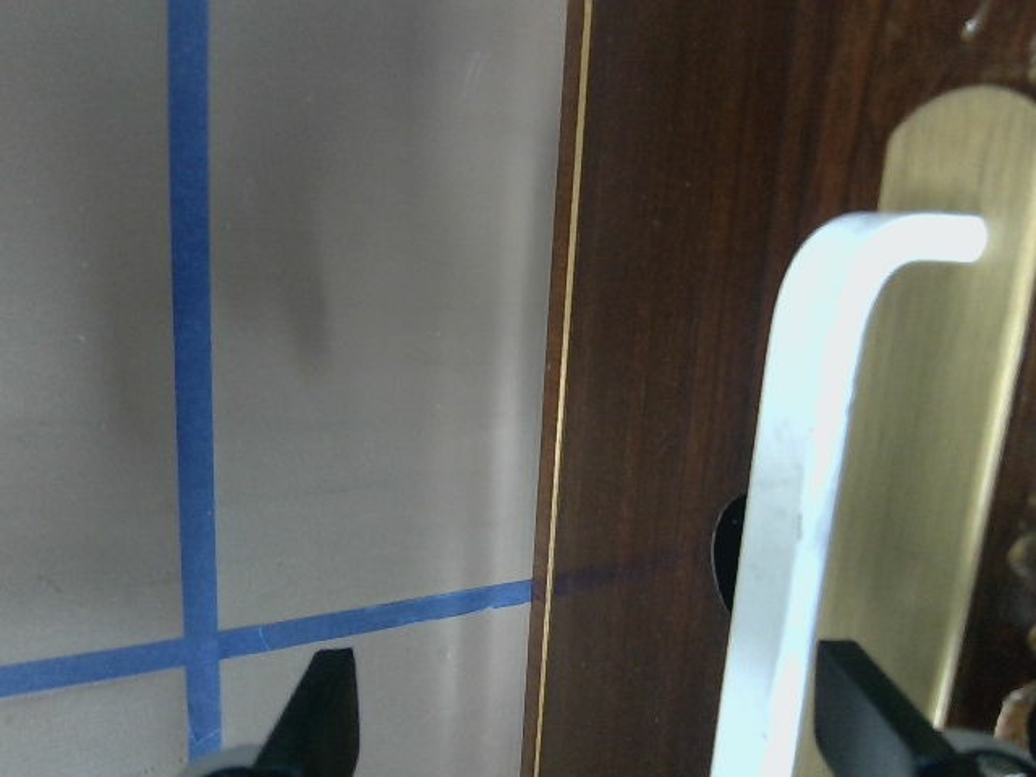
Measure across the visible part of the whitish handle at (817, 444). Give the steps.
True size ≈ 9.3 cm
Edges: (717, 723), (901, 216)
Size in the image = √((901 - 717)² + (723 - 216)²) = 539 px
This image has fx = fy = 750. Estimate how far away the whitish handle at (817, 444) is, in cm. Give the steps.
Depth = focal length · true size / size in the image = 750 · 9.3 / 539 = 12.9 cm
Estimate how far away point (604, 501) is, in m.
0.246
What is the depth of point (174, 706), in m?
0.240
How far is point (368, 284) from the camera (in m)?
0.238
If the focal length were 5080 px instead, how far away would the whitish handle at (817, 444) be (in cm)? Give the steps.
Depth = focal length · true size / size in the image = 5080 · 9.3 / 539 = 87.7 cm
